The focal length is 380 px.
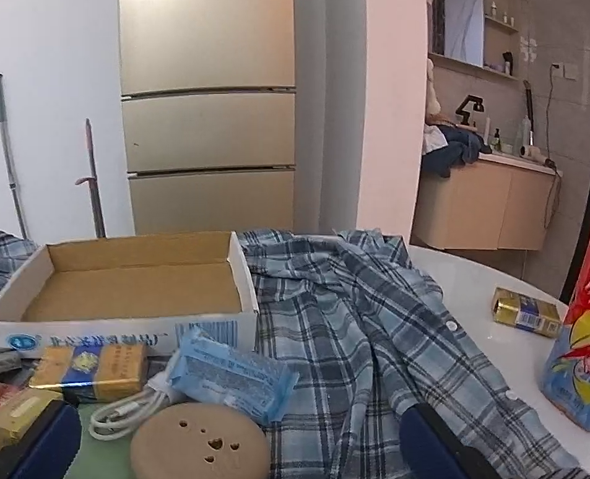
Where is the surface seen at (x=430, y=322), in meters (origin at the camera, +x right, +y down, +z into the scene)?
(0.116, 0.066, 0.303)

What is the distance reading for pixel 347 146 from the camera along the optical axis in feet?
4.77

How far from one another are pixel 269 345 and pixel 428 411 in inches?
9.27

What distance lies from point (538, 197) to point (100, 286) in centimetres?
180.1

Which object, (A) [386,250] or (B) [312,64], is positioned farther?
(B) [312,64]

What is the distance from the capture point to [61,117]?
4.635 feet

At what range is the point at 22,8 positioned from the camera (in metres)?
1.17

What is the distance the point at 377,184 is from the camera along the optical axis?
4.506 ft

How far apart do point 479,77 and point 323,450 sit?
2064 millimetres

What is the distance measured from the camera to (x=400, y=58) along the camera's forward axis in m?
1.22

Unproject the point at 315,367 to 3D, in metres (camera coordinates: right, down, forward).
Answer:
(0.018, 0.102, 0.295)

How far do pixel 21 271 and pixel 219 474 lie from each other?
31.2cm

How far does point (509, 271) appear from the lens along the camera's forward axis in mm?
2056

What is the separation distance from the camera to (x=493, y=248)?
1.59 m

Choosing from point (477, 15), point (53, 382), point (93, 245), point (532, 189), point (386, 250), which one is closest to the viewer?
point (53, 382)

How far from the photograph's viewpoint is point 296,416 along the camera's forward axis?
24.3cm

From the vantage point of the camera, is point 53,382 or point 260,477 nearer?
point 260,477

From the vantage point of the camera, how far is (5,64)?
124.0 cm

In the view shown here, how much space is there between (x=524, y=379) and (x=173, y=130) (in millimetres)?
1084

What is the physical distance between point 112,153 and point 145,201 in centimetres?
57.8

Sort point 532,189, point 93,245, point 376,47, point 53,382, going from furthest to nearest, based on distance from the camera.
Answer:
point 532,189 → point 376,47 → point 93,245 → point 53,382

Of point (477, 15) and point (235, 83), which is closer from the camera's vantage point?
point (235, 83)

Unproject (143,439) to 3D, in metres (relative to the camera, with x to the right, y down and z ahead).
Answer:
(-0.084, 0.113, 0.183)
